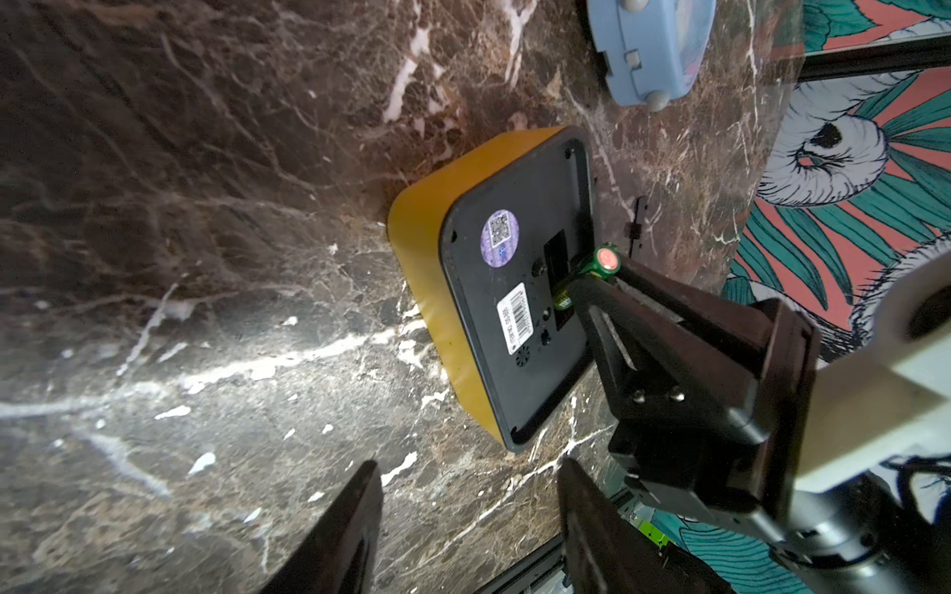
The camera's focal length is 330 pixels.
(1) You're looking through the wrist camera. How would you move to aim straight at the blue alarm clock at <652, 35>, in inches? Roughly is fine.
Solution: right by 4; up by 5
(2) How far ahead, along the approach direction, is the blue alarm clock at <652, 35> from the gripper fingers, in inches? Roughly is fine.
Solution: 6
